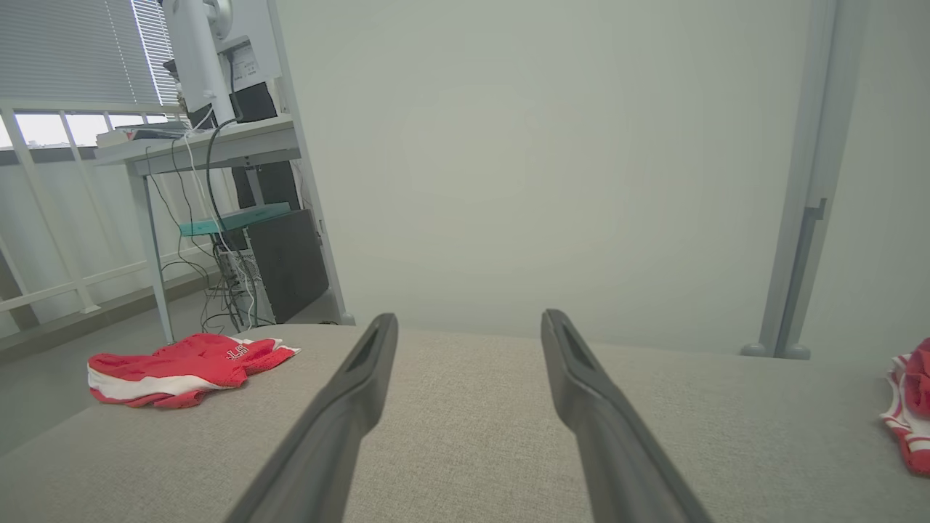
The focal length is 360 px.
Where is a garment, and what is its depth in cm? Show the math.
Pixel: (182, 367)
Edges: (90, 391), (299, 348)
Size in pixels = √((299 - 90)² + (391 - 348)²) = 213 px
True size ≈ 29.1 cm
Distance = focal length × true size / size in pixels = 360 × 29.1 / 213 = 49.2 cm
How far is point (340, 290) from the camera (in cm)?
97.4
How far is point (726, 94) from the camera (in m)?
0.542
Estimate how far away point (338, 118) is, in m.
0.790
